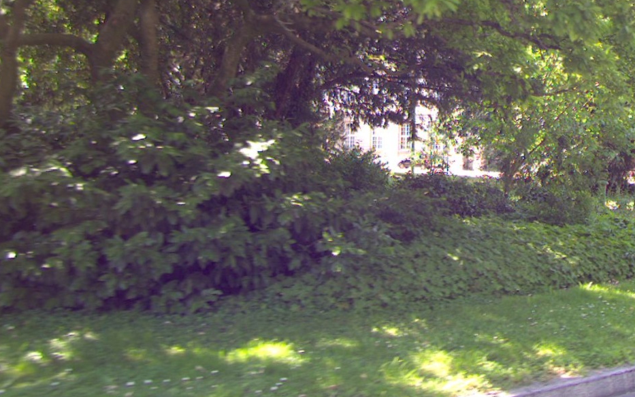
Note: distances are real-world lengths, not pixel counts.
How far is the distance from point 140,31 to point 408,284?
18.6 feet

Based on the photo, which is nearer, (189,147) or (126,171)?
(189,147)

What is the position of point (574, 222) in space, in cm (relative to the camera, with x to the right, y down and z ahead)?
(359, 32, 899)

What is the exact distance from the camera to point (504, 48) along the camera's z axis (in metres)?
9.34

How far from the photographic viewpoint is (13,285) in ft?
18.4

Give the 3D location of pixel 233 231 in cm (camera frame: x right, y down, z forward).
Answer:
(-67, 26, 571)

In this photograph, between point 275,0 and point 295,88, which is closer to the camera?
point 275,0

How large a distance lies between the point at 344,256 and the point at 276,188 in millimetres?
1558

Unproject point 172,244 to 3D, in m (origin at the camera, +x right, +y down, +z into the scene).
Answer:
(-1.19, 0.36, 5.89)

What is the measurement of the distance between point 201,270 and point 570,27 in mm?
4006

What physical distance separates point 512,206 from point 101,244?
7.18 meters

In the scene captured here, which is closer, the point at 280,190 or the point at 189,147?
the point at 189,147

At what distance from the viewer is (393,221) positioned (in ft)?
23.7

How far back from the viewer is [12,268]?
5.68 meters

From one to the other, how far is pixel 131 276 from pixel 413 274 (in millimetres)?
2454

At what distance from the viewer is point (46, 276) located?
5.68 metres

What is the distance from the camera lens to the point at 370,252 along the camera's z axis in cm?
628

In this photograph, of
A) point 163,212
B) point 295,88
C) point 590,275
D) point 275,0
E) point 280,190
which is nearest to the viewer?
point 275,0

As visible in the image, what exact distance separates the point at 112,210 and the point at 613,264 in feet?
18.4

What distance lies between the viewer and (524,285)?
6.76 m

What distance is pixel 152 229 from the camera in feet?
18.8

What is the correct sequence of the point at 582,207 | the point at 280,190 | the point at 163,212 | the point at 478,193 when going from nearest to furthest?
the point at 163,212 < the point at 280,190 < the point at 582,207 < the point at 478,193

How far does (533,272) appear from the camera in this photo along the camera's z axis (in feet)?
22.7
